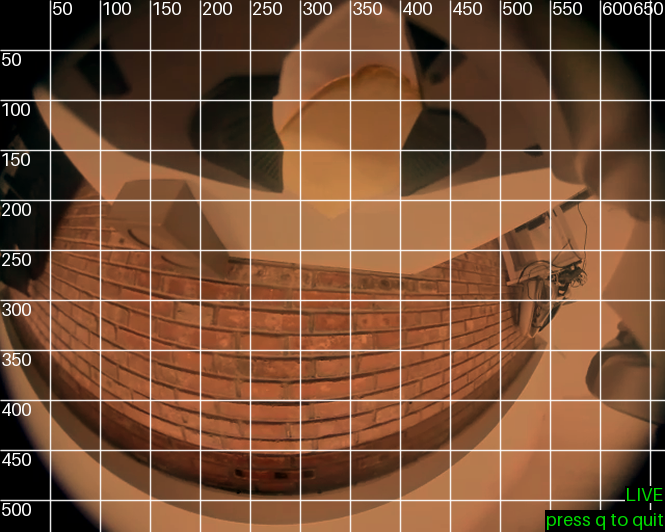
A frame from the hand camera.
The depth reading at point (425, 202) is 19 centimetres.
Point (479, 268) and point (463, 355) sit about 49 centimetres from each other.
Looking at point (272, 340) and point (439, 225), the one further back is point (272, 340).
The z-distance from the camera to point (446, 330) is 49 centimetres.
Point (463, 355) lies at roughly 48 centimetres from the camera.
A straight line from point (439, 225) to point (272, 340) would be 42 centimetres long.
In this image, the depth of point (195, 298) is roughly 31 centimetres.
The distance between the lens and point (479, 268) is 69 centimetres.
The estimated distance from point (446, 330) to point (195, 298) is 80 centimetres.
